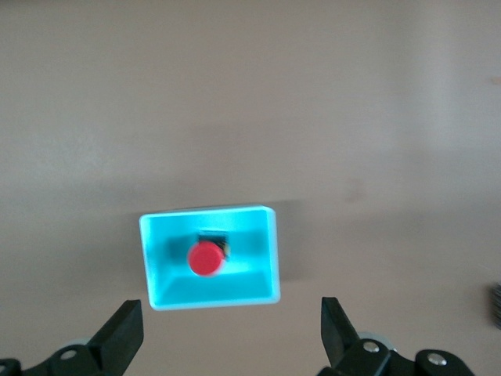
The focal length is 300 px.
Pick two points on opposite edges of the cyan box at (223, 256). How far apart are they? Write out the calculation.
Real size ~ 14.4 cm
Edges: (145, 261), (277, 253)
Size in pixels = sqrt((277 - 145)**2 + (261 - 253)**2) = 132 px
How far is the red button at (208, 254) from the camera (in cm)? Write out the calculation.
Real size ~ 3.7 cm
Edges: (193, 270), (217, 246)
Size in pixels = sqrt((217 - 193)**2 + (270 - 246)**2) = 34 px
Distance = focal length * real size / size in pixels = 300 * 3.7 / 34 = 32.6 cm
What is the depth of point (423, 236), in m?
0.40
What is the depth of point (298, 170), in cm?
38.8
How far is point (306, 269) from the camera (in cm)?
40.3
